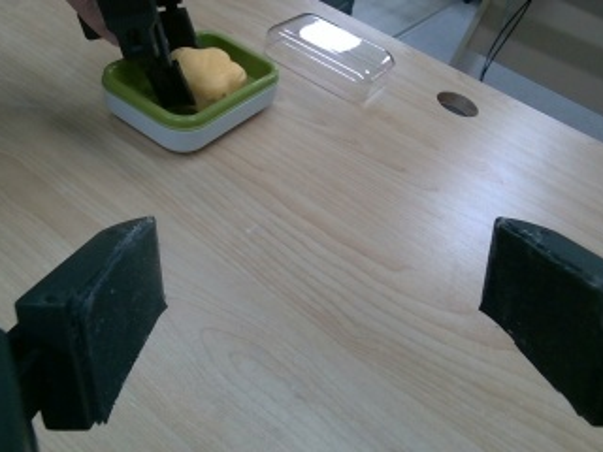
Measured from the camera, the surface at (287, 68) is 0.429 m away.
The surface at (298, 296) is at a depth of 0.254 m.
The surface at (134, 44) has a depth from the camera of 0.251 m.
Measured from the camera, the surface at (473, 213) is 0.340 m away.
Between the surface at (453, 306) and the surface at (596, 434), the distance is 0.105 m.
